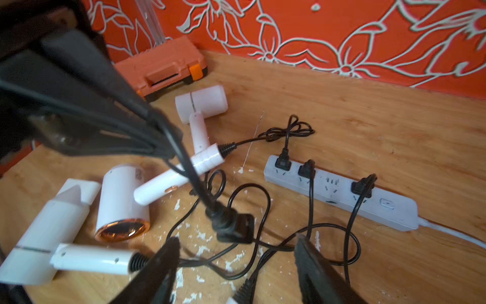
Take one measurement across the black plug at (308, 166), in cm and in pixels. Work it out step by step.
True span ≈ 3.1 cm
Opposite edges: (305, 177), (311, 159)
Span in pixels = √((311 − 305)² + (177 − 159)²) = 19 px
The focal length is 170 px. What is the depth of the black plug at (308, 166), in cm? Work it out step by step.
Depth = focal length × true span / span in pixels = 170 × 3.1 / 19 = 27.7 cm
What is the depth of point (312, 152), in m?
0.36
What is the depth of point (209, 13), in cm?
57.1
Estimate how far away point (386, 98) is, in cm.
40.9
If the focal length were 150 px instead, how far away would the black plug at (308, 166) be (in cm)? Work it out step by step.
Depth = focal length × true span / span in pixels = 150 × 3.1 / 19 = 24.5 cm
